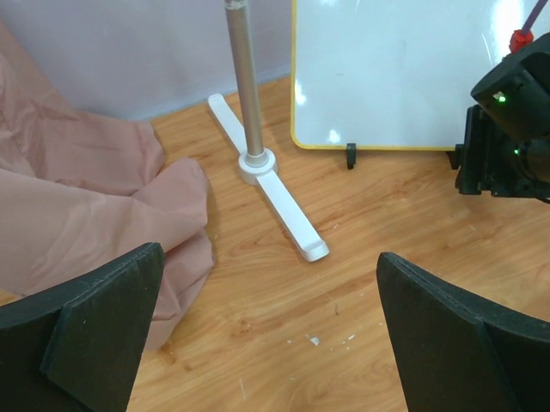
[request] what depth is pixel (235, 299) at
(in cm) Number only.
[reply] 45.3
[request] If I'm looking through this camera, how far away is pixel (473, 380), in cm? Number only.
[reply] 7.8
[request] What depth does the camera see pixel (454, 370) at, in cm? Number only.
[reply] 8.6
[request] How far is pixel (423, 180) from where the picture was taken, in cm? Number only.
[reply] 54.9
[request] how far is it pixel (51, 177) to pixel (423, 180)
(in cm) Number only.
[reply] 52.9
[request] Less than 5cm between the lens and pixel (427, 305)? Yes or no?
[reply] No
